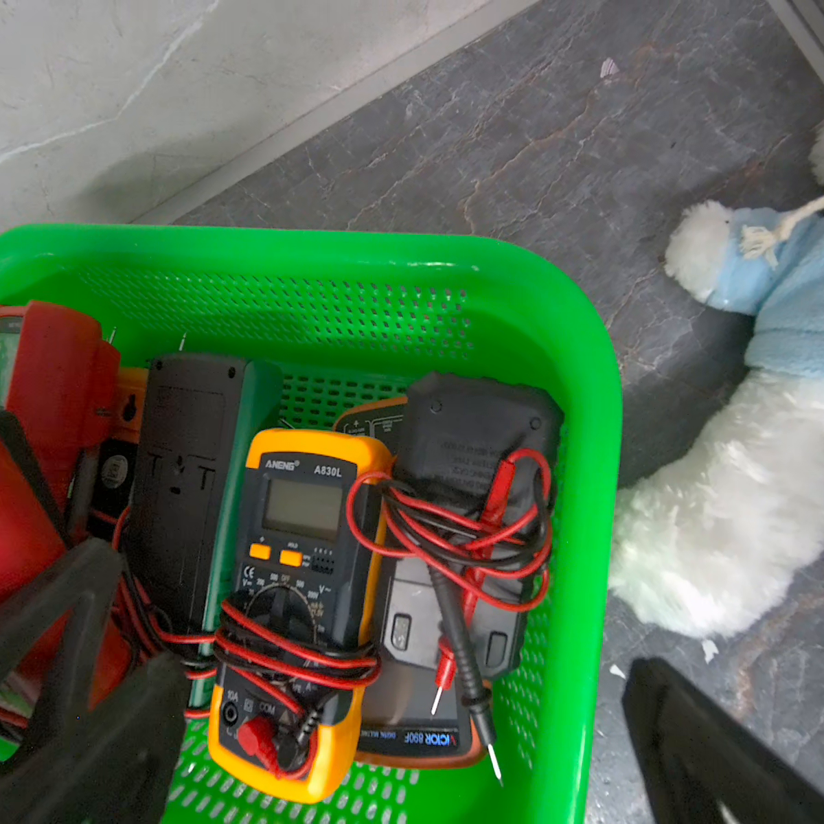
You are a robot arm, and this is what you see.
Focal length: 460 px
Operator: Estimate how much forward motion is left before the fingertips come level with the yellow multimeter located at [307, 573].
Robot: 3.4 inches
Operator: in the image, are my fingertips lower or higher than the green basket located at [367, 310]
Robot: Lower
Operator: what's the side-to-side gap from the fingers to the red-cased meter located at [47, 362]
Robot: Left 7.7 inches
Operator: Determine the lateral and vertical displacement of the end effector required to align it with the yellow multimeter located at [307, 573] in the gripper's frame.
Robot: Left 1.9 inches, down 2.3 inches
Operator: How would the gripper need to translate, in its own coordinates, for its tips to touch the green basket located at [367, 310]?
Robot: Left 1.1 inches, up 0.9 inches, forward 7.0 inches
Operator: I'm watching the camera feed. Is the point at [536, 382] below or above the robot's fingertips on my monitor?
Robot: Above
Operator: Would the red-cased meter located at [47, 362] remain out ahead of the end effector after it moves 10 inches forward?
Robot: No
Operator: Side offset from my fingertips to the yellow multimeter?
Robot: Left 1.9 inches
